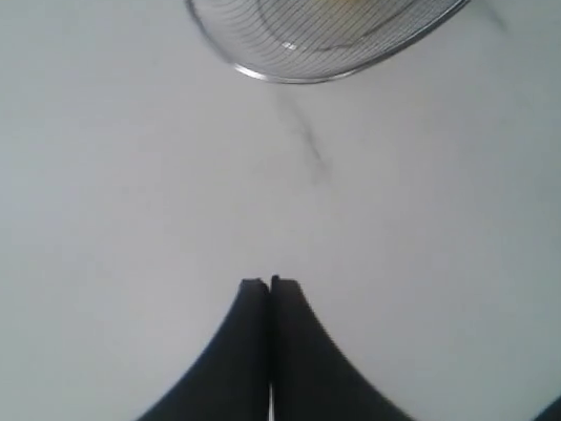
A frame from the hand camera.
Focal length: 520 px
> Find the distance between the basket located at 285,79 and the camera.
approx. 0.381m
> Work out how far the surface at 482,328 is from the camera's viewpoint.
approx. 0.389m
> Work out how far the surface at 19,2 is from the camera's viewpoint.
approx. 0.500m
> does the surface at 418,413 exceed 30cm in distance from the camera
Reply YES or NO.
YES
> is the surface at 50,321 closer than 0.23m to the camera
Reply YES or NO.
NO
